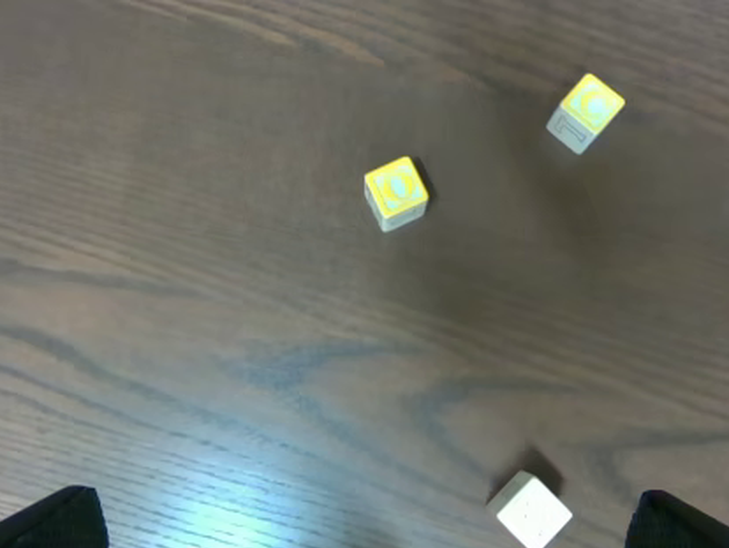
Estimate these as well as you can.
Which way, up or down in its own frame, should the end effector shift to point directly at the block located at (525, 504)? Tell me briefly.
Move down.

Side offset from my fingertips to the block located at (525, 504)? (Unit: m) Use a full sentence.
I need to move sideways to line up with the block located at (525, 504), and the move is 0.090 m to the right.

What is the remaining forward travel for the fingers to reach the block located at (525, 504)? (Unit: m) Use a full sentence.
In the gripper's forward direction, the gap from the tips to the block located at (525, 504) measures 0.164 m.

